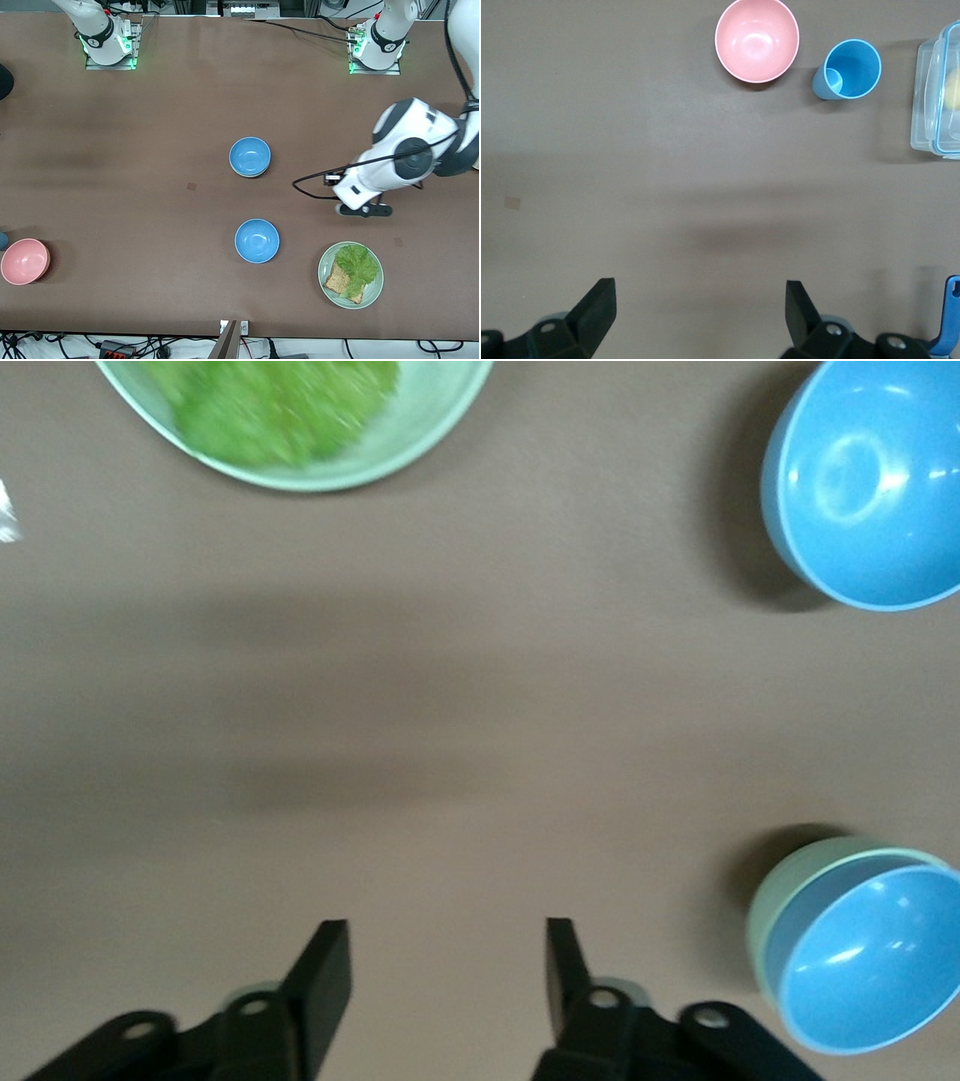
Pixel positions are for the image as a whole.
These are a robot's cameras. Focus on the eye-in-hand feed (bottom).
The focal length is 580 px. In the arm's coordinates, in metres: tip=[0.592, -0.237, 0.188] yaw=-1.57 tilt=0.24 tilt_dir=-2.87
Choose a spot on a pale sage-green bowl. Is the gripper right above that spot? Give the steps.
Pale sage-green bowl: at (791, 881)
Spot straight below the gripper: (445, 728)
Error right in the image ≈ 0.205 m
Error up in the image ≈ -0.090 m
Image right, in the arm's axes = (cos(yaw), sin(yaw)) = (cos(-1.57), sin(-1.57)) = (0.001, -1.000)
Image up, in the arm's axes = (-sin(yaw), cos(yaw)) = (1.000, 0.001)
Move = error right × image right + error up × image up = 0.205 × (0.001, -1.000) + (-0.090) × (1.000, 0.001) = (-0.090, -0.205) m
Goal = tip + move = (0.592, -0.237) + (-0.090, -0.205) = (0.502, -0.442) m
Distance to move = √((-0.090)² + (-0.205)²) = 0.224 m
Lined up (within 0.02 m)? 0.224 ≥ 0.02, so no
